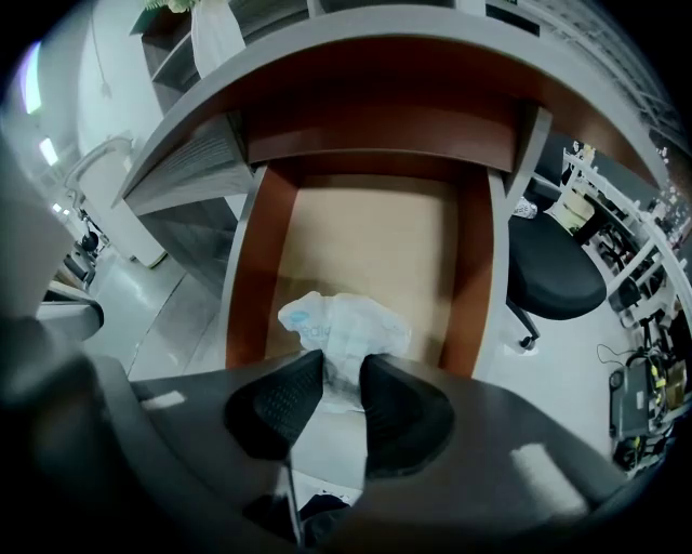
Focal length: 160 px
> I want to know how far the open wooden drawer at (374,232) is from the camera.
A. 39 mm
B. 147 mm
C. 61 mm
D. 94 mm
B
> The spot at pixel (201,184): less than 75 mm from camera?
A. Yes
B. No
B
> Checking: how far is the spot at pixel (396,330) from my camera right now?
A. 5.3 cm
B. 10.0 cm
B
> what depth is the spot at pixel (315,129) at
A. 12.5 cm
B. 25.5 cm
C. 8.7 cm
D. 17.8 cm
C
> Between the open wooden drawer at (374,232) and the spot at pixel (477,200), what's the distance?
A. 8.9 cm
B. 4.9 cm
A
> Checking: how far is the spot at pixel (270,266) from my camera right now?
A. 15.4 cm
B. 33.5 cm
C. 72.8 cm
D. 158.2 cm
A
